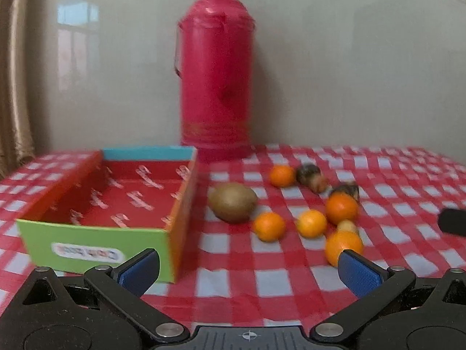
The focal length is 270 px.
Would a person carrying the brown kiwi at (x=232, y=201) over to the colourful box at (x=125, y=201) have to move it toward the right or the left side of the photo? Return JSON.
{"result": "left"}
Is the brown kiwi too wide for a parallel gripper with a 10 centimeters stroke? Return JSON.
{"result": false}
